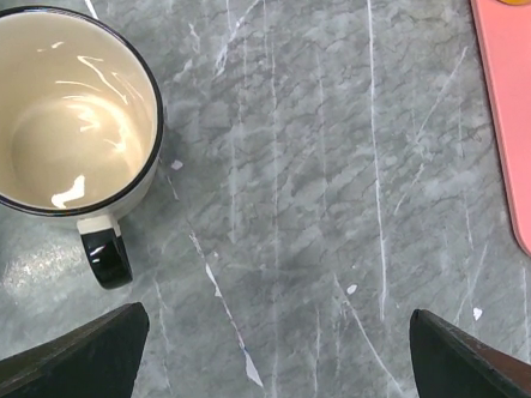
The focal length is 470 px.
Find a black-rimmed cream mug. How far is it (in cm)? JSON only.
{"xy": [49, 106], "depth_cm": 26.6}
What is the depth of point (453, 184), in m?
0.357
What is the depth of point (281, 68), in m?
0.319
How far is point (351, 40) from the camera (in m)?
0.336
